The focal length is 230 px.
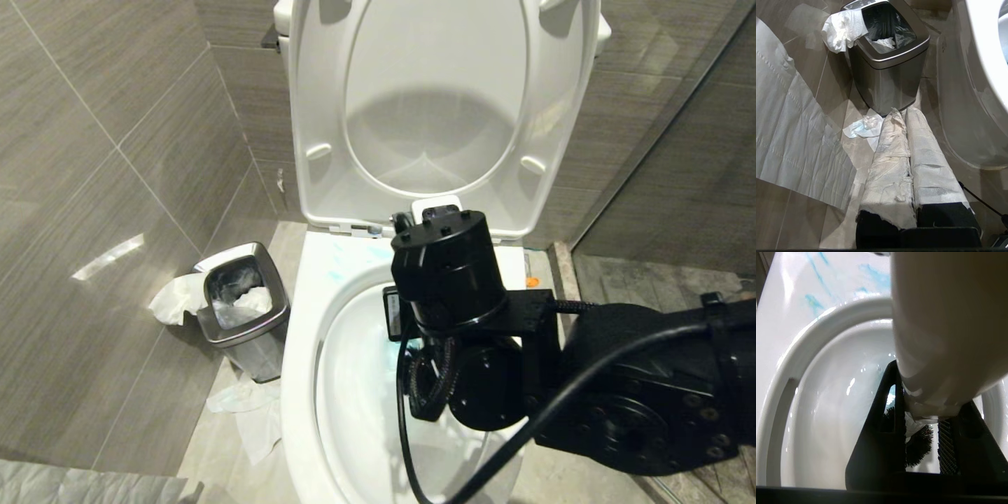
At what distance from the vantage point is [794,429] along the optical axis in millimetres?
343

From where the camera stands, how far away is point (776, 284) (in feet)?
0.983

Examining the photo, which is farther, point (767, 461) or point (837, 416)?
point (837, 416)

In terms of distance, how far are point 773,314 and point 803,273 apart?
0.216 ft

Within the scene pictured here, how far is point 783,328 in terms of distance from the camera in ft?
0.962

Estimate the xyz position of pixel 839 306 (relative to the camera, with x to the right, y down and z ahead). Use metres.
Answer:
(-0.055, -0.093, 0.295)

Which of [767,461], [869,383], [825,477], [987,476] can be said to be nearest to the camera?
[987,476]

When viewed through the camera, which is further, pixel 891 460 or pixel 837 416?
pixel 837 416

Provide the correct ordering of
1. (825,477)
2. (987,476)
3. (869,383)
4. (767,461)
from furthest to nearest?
(869,383) > (825,477) > (767,461) > (987,476)

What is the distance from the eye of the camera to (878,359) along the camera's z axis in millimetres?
440

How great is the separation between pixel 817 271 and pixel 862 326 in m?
0.098

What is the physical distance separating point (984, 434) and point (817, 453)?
1.144 ft

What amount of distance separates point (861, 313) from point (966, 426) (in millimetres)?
273

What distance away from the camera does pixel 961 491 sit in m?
0.065

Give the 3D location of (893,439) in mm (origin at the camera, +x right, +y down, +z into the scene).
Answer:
(4, 22, 80)

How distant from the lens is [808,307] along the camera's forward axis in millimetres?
296

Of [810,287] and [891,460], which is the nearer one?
[891,460]

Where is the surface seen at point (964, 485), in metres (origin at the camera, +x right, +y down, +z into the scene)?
(0.024, 0.032, 0.065)

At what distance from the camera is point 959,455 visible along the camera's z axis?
7.3 cm

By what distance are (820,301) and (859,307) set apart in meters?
0.051

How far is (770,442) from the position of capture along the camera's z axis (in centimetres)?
29.8

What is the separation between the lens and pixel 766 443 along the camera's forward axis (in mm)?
292

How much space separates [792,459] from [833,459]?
7.9cm
